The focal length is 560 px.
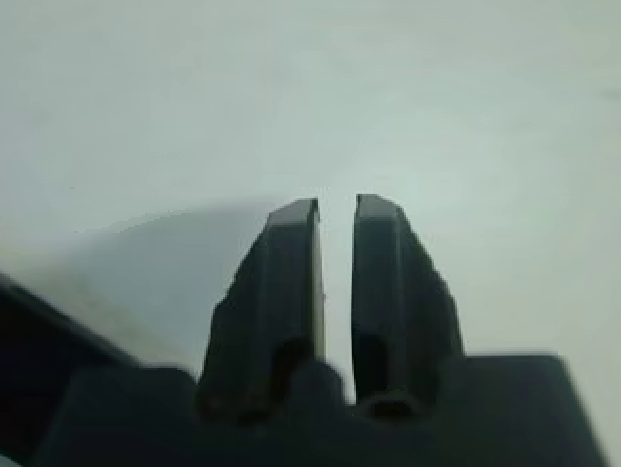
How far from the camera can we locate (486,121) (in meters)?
0.165

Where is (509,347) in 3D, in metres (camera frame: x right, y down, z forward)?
(0.060, 0.035, 0.169)

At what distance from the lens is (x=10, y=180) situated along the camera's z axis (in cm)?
13.3

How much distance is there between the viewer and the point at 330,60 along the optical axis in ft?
0.498

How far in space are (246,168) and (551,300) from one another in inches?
4.01

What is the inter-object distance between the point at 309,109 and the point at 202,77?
0.093 feet

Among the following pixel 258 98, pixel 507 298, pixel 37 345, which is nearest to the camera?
pixel 37 345

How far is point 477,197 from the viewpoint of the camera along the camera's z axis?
165 millimetres

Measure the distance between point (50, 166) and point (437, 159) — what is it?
101 mm

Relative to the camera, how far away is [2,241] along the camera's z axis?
0.436 ft

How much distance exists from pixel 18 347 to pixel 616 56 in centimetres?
18.7

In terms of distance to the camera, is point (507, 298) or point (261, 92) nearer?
point (261, 92)

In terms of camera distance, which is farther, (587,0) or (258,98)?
(587,0)

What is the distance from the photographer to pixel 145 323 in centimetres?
14.1

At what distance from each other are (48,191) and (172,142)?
31 millimetres

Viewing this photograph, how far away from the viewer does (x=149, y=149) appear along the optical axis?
0.140m

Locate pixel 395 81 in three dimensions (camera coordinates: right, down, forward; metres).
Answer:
(0.024, -0.043, 0.157)

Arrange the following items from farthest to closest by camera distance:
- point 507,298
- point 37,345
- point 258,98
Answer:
point 507,298, point 258,98, point 37,345

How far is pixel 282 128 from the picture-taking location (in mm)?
149

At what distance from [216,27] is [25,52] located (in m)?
0.044

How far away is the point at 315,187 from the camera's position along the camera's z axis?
0.152m

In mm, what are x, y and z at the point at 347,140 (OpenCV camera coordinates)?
(10, -25, 154)

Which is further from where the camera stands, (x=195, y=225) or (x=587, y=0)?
(x=587, y=0)
